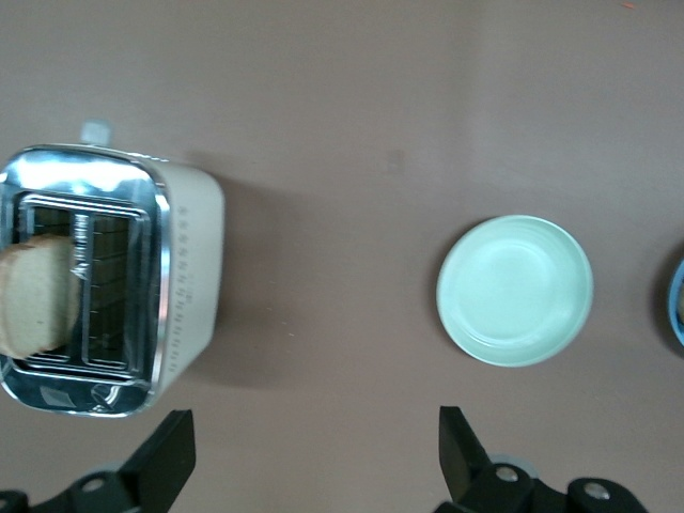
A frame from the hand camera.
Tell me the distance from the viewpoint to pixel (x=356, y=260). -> about 54.7 centimetres
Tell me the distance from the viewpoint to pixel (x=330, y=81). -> about 51.4 centimetres
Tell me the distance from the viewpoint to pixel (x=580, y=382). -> about 57.5 centimetres
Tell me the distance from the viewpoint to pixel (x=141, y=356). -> about 37.7 centimetres
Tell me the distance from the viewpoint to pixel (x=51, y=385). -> about 37.8 centimetres
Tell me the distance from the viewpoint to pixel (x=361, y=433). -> about 58.4 centimetres
